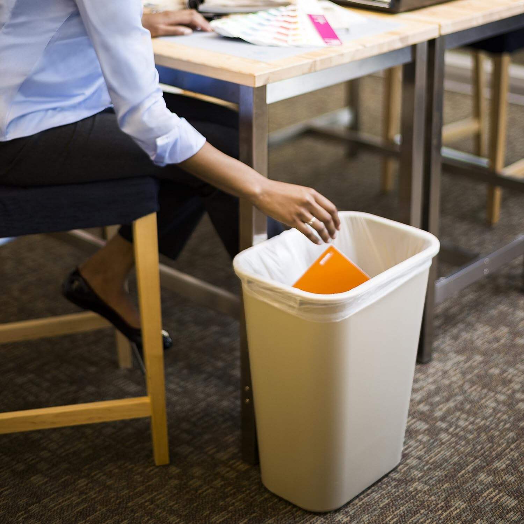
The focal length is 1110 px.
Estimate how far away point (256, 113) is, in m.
2.035
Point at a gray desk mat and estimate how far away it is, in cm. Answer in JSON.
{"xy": [268, 50], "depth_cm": 211.9}
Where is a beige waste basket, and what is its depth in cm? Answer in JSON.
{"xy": [334, 358], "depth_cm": 196.7}
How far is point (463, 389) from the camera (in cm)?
248.6
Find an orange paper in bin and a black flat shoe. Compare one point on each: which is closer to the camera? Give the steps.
Orange paper in bin: pixel (331, 274), depth: about 210.5 cm
Black flat shoe: pixel (100, 307), depth: about 239.2 cm
Compare the depths: 210.5 < 239.2
Answer: orange paper in bin
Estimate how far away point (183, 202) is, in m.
2.357
